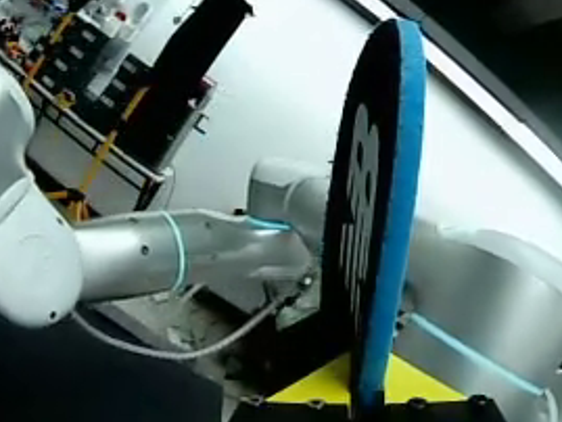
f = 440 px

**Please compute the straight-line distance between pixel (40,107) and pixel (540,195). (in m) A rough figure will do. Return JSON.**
{"result_m": 4.2}

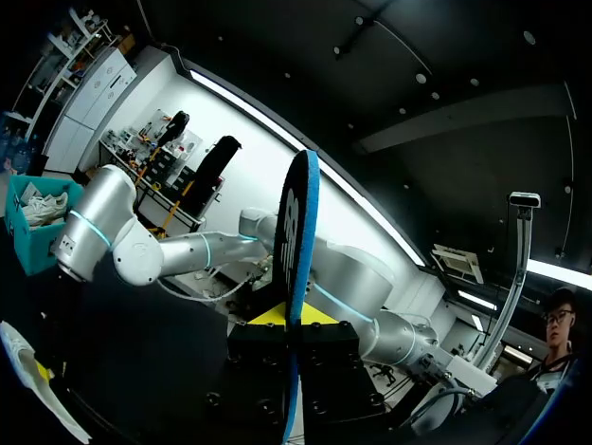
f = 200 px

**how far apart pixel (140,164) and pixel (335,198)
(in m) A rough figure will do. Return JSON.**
{"result_m": 3.3}

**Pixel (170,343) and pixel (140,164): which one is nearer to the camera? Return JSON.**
{"result": "pixel (170,343)"}

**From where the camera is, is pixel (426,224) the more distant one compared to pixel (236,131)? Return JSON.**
{"result": true}

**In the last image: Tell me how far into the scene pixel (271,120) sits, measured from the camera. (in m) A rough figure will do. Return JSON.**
{"result_m": 2.7}

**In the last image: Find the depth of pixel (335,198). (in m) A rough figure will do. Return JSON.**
{"result_m": 3.5}

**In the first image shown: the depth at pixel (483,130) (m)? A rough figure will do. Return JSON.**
{"result_m": 3.2}

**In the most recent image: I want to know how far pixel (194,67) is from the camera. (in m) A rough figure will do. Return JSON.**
{"result_m": 2.2}

